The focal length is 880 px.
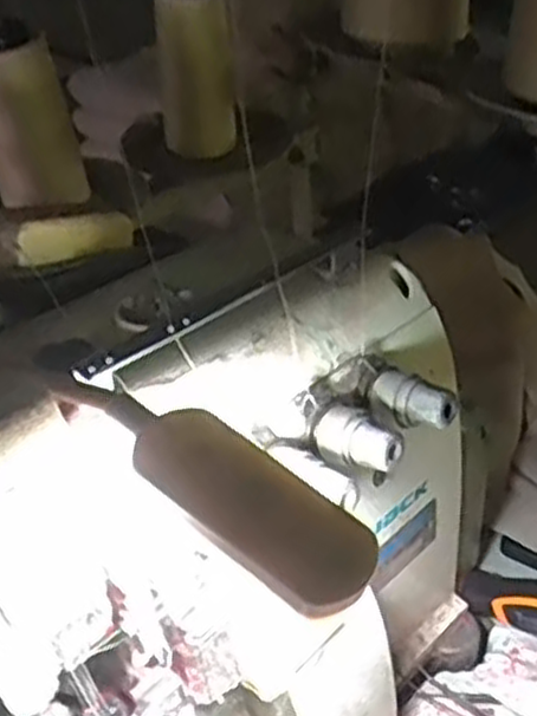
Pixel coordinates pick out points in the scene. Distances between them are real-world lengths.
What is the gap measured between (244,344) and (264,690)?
131 millimetres

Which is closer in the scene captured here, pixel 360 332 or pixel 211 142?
pixel 360 332

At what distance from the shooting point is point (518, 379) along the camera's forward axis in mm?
584

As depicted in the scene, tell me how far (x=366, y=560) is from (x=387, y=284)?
161mm

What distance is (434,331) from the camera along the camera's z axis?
1.305 feet

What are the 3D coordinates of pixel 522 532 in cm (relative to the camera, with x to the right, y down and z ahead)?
(16.0, 11.0, 53.5)

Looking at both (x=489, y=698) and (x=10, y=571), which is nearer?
(x=10, y=571)

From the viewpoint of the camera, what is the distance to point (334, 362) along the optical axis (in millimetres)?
354

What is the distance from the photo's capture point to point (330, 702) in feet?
1.186

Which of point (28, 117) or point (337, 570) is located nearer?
point (337, 570)

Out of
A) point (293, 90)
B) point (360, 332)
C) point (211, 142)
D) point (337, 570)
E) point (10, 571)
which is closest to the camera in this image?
point (337, 570)

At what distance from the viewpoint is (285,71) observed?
72.4 cm

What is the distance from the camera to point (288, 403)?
340 millimetres

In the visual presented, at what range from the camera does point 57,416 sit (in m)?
0.277

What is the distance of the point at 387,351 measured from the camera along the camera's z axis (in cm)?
37.7

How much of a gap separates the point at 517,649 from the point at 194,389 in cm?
26.5

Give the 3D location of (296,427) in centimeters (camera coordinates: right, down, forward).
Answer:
(1.1, 2.7, 34.1)

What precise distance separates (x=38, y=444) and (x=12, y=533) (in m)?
0.027

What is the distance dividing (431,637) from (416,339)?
17.8 cm

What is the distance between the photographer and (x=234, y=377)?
12.89 inches

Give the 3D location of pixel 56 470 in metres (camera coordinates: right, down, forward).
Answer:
(-0.064, 0.035, 0.277)

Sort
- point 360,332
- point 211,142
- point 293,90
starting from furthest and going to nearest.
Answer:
point 293,90
point 211,142
point 360,332

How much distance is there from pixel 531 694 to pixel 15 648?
28.2 cm
